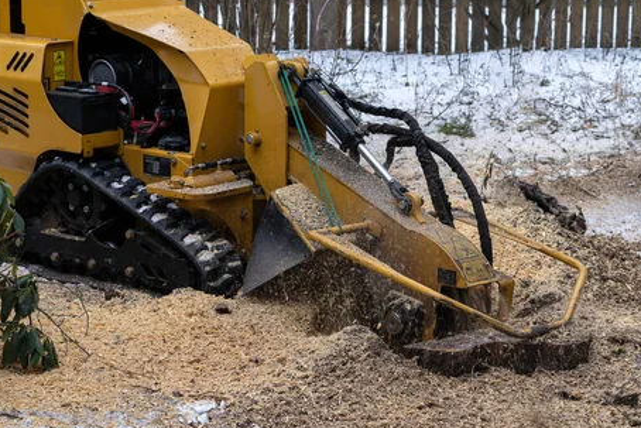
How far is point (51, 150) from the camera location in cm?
724

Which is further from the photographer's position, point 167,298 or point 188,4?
point 188,4

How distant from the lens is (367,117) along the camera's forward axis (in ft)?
34.8

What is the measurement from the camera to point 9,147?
24.3 ft

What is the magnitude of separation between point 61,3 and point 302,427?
3.22 metres

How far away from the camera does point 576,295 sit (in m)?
5.86

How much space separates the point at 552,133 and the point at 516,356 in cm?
490

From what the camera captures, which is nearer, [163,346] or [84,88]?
[163,346]

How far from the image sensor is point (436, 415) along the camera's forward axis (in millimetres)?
5087

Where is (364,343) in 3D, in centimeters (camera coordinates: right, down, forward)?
(19, 55, 557)

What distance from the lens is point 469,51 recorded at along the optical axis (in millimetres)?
13114

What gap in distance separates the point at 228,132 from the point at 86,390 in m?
1.98

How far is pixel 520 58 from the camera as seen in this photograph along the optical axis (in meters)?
12.0

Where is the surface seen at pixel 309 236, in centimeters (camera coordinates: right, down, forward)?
(-5, 10, 596)

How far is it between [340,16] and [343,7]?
0.10m

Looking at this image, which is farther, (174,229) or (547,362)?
(174,229)

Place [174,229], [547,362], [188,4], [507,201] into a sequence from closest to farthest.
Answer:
[547,362] < [174,229] < [507,201] < [188,4]

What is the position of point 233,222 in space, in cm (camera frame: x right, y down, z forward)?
(-44, 4, 675)

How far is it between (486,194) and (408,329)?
10.1ft

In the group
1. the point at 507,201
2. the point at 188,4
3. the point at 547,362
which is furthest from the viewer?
the point at 188,4

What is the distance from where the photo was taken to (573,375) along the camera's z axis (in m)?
5.58

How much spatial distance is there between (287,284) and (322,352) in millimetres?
939

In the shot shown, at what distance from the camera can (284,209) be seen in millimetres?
6216
